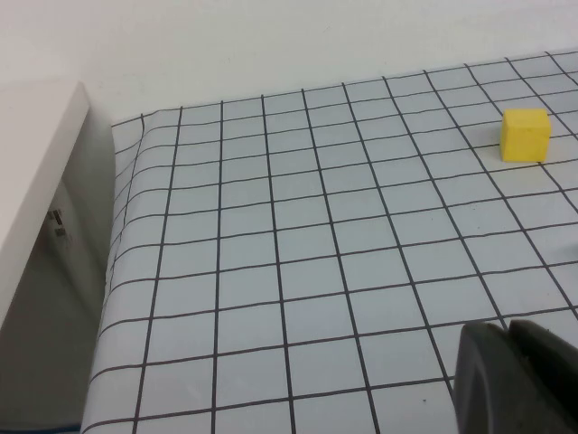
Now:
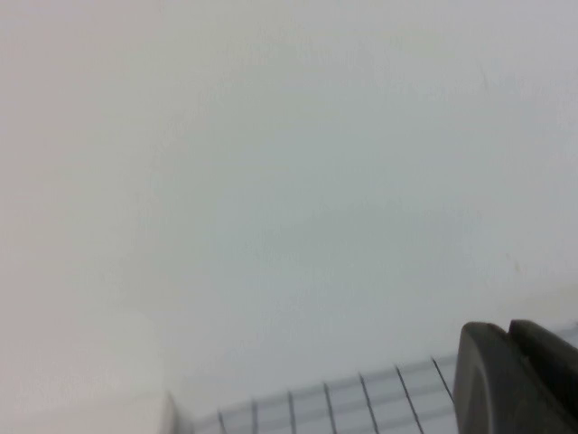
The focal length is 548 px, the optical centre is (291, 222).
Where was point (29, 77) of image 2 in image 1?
out of view
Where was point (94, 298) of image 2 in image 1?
out of view
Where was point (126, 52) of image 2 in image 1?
out of view
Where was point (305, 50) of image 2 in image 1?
out of view
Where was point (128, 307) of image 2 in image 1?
out of view
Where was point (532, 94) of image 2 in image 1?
out of view
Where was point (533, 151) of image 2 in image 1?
out of view
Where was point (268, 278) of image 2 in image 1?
out of view
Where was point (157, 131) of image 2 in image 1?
out of view
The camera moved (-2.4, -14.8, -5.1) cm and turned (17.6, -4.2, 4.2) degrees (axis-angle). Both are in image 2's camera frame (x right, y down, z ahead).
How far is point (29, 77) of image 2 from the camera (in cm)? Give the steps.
Same point in image 1: out of view, so can't triangulate
Depth by eye ≈ 53.3 cm
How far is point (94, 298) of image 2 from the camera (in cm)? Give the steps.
Same point in image 1: out of view, so can't triangulate
Depth by eye ≈ 63.7 cm
